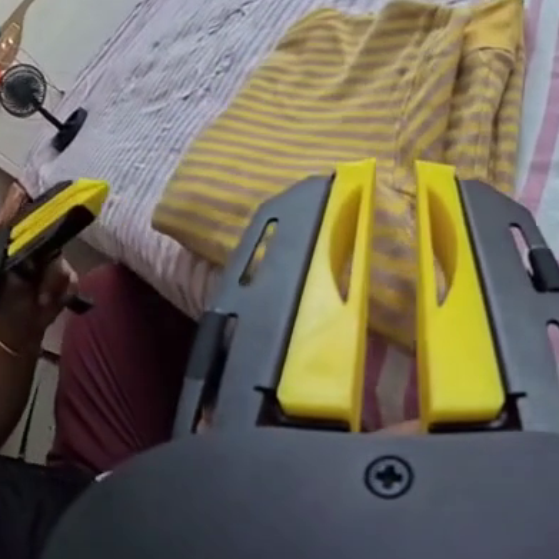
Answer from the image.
Which sits further from the lens, pixel (132, 69) or pixel (85, 36)?
pixel (85, 36)
If you measured straight from pixel (49, 167) to pixel (458, 150) with a ruler, what would you get? Use m. Roughly is fine.
~1.8 meters
Is pixel (117, 432) located more distant from the camera compared to pixel (102, 60)? Answer yes or no.
no
what depth is pixel (458, 150) at
Use m. Roughly is fine.
~0.3 meters
